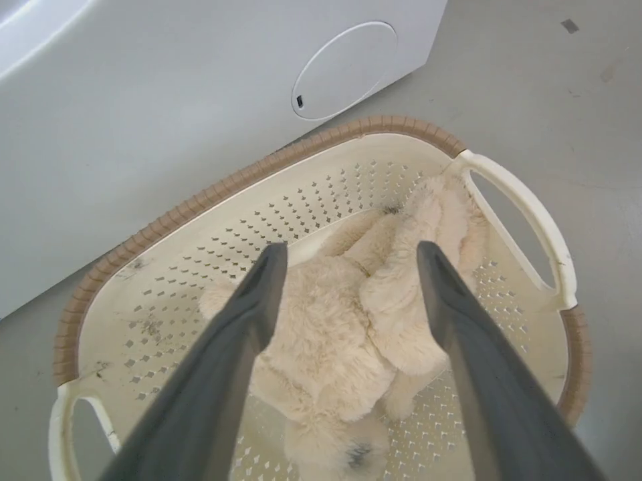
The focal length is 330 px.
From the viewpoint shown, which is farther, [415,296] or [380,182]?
[380,182]

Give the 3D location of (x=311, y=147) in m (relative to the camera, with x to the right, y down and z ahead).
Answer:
(-0.007, -0.064, 0.228)

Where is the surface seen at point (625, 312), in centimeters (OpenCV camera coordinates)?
(32.0, 7.7, 30.7)

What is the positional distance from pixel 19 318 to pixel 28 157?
0.864 feet

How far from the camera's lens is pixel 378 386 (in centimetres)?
20.5

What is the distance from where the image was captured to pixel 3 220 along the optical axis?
255mm

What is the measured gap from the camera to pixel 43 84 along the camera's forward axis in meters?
0.178

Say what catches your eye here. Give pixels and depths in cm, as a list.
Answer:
- plush toy (329, 334): 20.6 cm
- basket (235, 182): 23.1 cm

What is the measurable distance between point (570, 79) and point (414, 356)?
1.340 feet

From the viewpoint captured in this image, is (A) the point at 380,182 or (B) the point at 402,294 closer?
(B) the point at 402,294

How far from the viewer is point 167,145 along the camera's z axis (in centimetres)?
27.1

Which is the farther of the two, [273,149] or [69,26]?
[273,149]

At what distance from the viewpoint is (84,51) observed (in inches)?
6.80

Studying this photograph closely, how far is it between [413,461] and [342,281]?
145 mm

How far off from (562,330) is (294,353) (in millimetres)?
165

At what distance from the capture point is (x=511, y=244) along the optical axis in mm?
208

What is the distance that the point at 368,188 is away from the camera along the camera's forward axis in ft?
0.983

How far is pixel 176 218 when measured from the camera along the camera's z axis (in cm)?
23.3
